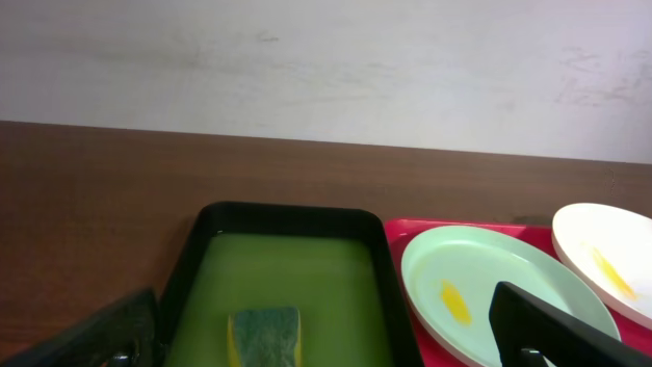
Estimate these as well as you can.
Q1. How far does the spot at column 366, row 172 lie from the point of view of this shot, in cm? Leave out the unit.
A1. 54.8

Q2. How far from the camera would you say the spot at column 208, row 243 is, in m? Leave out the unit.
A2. 0.352

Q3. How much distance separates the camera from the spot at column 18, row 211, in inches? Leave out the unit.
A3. 14.7

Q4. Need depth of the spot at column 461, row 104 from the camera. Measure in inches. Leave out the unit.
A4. 24.5

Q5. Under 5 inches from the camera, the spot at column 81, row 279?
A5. no

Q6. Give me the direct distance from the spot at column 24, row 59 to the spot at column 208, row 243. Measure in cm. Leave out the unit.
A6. 48.3

